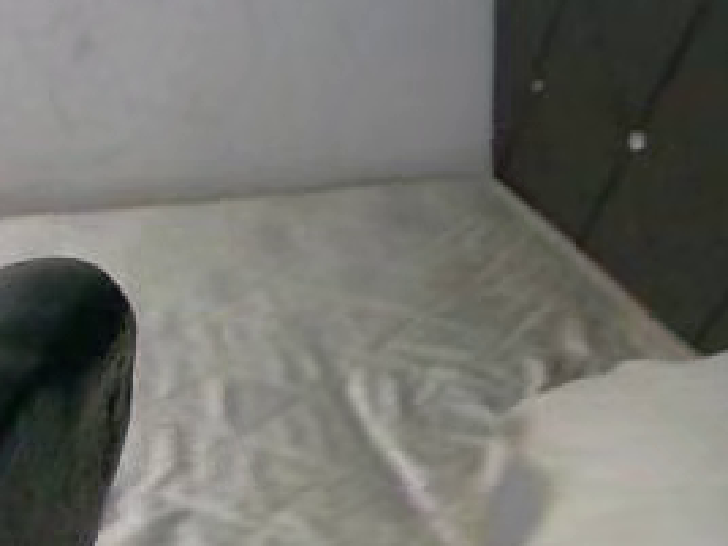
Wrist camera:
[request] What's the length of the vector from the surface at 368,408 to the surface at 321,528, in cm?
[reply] approximately 16.6 cm
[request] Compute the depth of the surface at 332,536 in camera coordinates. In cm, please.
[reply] approximately 77.8 cm
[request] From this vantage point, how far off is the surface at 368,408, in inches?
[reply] approximately 36.9 in
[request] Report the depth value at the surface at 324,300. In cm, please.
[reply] approximately 112.6 cm
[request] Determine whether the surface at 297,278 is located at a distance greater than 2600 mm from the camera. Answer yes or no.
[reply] no
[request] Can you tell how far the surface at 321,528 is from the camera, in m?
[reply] approximately 0.788 m
